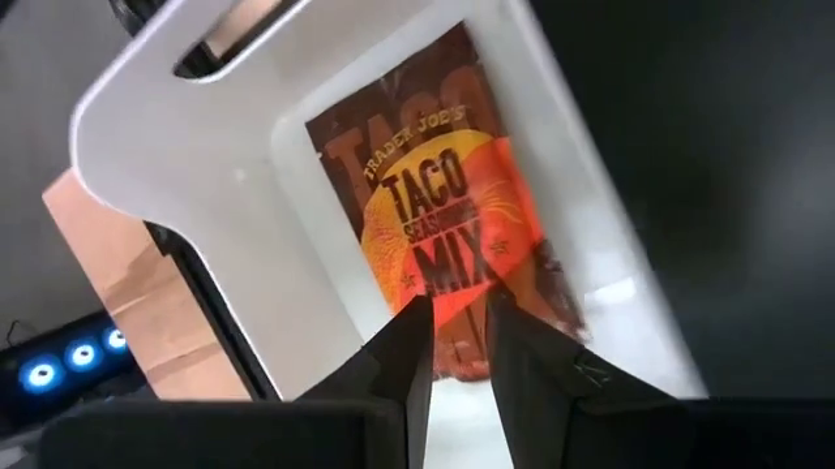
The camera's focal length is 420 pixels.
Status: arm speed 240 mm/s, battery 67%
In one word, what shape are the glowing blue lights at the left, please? Round
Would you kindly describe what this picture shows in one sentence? A dark two-fingered gripper is above a white plastic bin holding a brown, orange and red packet of Trader Joe's taco seasoning mix, with some brown cardboard and glowing blue lights off to the left.
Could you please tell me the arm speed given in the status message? 240 mm/s
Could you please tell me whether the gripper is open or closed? Slightly open
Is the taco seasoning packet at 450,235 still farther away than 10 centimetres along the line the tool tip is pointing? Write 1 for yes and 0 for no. 0
